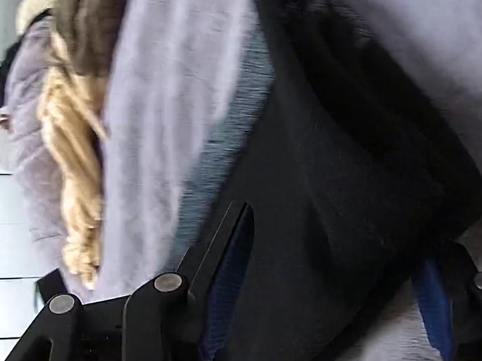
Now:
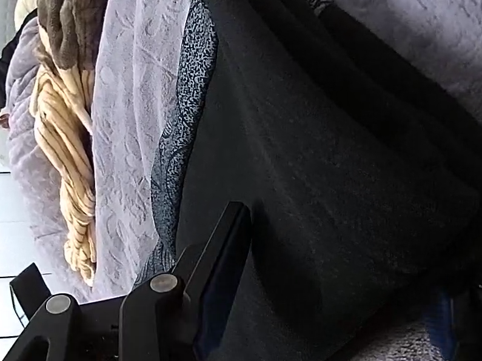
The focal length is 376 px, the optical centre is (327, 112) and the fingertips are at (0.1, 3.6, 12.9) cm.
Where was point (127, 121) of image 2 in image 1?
[155, 128]
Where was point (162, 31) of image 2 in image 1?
[204, 48]
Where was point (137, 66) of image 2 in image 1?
[175, 78]
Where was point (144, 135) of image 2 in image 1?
[177, 142]
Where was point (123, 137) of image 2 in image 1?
[151, 142]
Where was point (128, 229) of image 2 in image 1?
[150, 230]
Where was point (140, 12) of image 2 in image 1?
[179, 28]
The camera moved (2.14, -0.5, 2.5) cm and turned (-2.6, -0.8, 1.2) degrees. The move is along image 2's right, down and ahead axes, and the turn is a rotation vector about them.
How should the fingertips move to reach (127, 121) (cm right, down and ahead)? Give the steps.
Match in image 1: (155, 128)
Lens distortion: too large to triangulate
Depth by eye: about 26.0 cm
Right of the camera: about -15.5 cm
Down from the camera: about 0.7 cm
Offset = (right, down, depth) - fingertips = (-15.5, 0.7, 26.0) - (0.1, 3.6, 12.9) = (-15.6, -2.9, 13.1) cm
Between the fingers? no
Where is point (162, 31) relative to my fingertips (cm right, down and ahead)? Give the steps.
Match in image 1: (204, 48)
Lens distortion: too large to triangulate
Depth by eye: about 20.0 cm
Right of the camera: about -9.6 cm
Down from the camera: about -4.7 cm
Offset = (right, down, depth) - fingertips = (-9.6, -4.7, 20.0) - (0.1, 3.6, 12.9) = (-9.7, -8.3, 7.1) cm
Between the fingers? no
